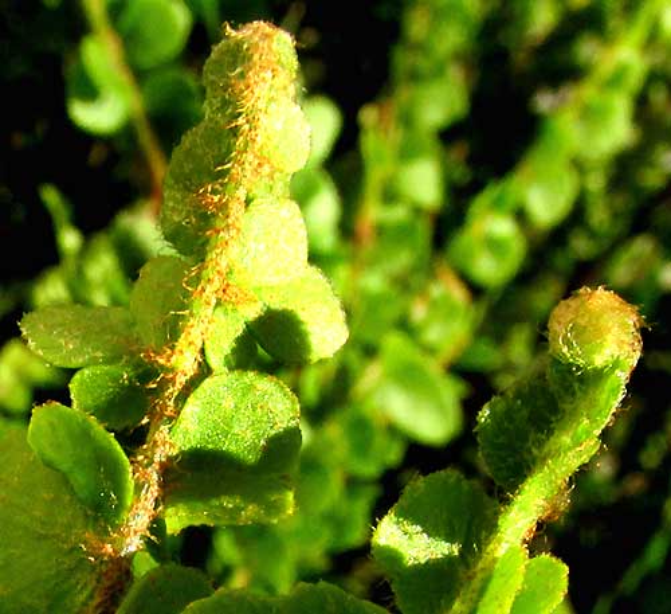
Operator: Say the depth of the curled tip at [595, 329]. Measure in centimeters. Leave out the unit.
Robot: 16.1
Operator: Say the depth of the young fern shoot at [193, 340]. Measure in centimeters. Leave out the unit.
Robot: 17.5
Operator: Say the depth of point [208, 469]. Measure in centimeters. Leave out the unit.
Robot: 17.7
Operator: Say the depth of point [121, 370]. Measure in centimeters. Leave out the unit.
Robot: 18.3
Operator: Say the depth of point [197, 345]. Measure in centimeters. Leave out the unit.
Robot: 17.5
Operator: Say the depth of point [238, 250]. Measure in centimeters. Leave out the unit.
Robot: 17.6
